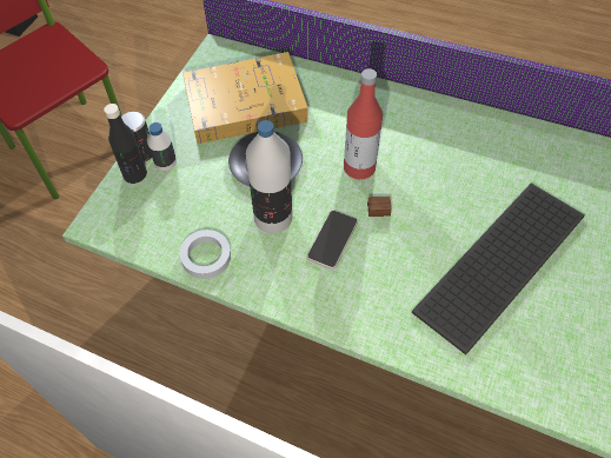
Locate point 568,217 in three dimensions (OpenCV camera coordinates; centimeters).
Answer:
(56.3, -2.8, 143.2)

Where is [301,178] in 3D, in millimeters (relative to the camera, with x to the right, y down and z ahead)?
(-9, -121, 1514)

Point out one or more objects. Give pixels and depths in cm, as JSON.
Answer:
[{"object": "keyboard", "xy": [497, 267], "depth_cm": 136.5}, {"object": "bottle", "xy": [270, 179], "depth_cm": 126.1}, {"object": "phone", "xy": [332, 239], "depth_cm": 141.3}]

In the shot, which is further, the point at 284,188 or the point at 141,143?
the point at 141,143

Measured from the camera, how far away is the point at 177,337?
88.09 inches

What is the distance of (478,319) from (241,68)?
85.2cm

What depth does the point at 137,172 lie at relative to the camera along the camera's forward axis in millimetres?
1481

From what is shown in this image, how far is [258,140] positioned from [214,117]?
1.247 feet

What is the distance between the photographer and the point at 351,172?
1499 millimetres

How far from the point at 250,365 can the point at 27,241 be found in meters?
1.04

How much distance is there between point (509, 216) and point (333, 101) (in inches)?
20.48

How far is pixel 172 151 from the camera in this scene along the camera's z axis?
1.50 metres

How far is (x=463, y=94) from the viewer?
1.66 meters

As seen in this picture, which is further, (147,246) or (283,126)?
(283,126)

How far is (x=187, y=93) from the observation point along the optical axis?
62.83 inches

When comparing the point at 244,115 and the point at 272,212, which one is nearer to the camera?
the point at 272,212

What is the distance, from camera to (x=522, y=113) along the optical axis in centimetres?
163.6

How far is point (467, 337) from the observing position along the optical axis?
1.29 metres
